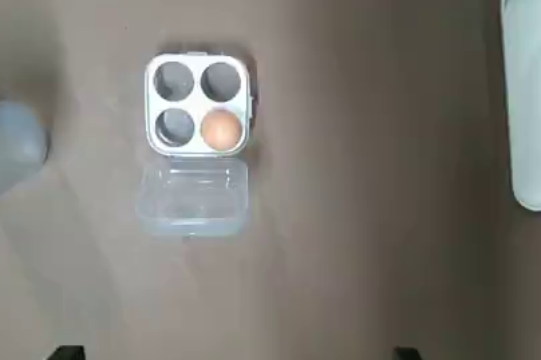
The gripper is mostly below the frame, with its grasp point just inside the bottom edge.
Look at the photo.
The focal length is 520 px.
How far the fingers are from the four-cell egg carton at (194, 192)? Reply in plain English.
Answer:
Straight-line range from the fingertips to the four-cell egg carton at (194, 192): 36.3 cm.
